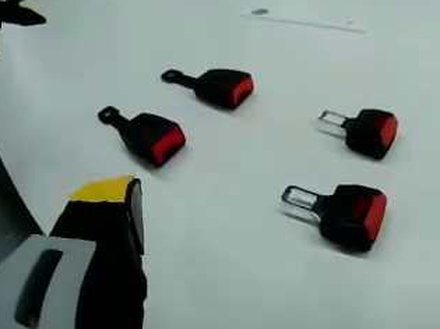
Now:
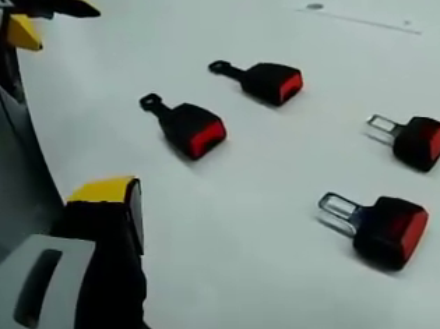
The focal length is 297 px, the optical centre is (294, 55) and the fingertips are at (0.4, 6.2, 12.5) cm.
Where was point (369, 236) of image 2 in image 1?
[335, 222]
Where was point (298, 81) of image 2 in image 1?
[249, 84]
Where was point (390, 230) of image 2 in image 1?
[353, 215]
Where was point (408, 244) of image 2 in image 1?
[372, 226]
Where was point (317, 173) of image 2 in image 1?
[276, 169]
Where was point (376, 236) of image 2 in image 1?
[341, 221]
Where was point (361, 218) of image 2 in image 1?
[323, 206]
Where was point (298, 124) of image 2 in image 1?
[253, 126]
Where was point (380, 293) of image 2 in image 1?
[350, 275]
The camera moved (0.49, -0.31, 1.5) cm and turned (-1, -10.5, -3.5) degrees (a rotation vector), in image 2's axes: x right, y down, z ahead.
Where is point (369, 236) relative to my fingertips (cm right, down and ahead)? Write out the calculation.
In image 1: (335, 222)
Lens distortion: too large to triangulate
Depth by eye ≈ 18.0 cm
Right of the camera ≈ 5.4 cm
Down from the camera ≈ 13.1 cm
Offset = (right, down, depth) - fingertips = (5.4, 13.1, 18.0) - (0.4, 6.2, 12.5) = (5.0, 6.9, 5.5) cm
Is that point where the fingertips would close? no
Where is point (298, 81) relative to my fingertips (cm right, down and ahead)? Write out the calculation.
In image 1: (249, 84)
Lens distortion: small
With the camera's turn undone = (249, 84) rotated by (1, 10.5, 3.5) degrees = (302, 77)
Shift in x = 302 - 298 = 4 px, too small to triangulate
Depth by eye ≈ 38.0 cm
Right of the camera = (x - centre x) · depth / focal length = (298 - 294) · 38.0 / 297 = 0.5 cm
Down from the camera = (y - centre y) · depth / focal length = (81 - 55) · 38.0 / 297 = 3.3 cm
Offset = (right, down, depth) - fingertips = (0.5, 3.3, 38.0) - (0.4, 6.2, 12.5) = (0.1, -2.9, 25.5) cm
Is that point where the fingertips would close? no
